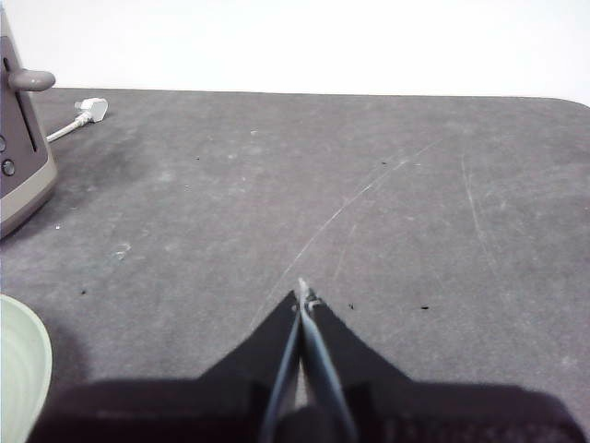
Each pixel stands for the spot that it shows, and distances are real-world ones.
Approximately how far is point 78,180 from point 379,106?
18.29 inches

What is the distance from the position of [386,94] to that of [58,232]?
57.9 centimetres

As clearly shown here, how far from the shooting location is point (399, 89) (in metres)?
0.743

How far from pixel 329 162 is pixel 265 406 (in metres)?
0.449

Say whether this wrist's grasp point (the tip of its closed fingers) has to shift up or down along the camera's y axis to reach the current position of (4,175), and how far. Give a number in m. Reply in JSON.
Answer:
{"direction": "up", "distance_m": 0.062}

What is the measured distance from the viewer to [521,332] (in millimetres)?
285

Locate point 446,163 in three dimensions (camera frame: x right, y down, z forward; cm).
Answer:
(17.6, -6.9, 50.8)

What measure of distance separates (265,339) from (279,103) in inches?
25.45

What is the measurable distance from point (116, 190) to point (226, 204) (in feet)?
0.399

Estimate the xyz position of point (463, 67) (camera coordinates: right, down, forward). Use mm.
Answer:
(275, -261, 715)

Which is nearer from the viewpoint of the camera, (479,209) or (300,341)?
(300,341)

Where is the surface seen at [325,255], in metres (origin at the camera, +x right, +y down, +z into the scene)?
(0.020, 0.030, 0.354)

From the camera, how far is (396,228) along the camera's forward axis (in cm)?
38.9

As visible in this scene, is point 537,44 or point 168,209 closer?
point 168,209

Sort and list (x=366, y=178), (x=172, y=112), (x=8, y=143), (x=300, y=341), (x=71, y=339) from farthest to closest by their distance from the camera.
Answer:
(x=172, y=112)
(x=366, y=178)
(x=8, y=143)
(x=71, y=339)
(x=300, y=341)

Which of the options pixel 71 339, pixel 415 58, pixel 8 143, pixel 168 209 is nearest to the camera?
pixel 71 339

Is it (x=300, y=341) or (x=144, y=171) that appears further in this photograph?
(x=144, y=171)

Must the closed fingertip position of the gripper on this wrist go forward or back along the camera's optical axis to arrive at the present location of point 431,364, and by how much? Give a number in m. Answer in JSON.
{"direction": "forward", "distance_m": 0.129}

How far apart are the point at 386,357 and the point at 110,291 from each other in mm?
206

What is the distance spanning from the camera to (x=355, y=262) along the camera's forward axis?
1.134 ft

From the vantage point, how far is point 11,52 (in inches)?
13.40

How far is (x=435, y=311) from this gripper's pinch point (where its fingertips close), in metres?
0.197

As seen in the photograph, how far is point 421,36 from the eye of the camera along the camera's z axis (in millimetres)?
695

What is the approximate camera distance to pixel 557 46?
2.243 ft

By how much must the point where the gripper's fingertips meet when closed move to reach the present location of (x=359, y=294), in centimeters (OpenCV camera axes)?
(4.4, 3.0, 18.0)

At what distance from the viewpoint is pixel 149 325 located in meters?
0.285

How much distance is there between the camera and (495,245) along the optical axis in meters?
0.369
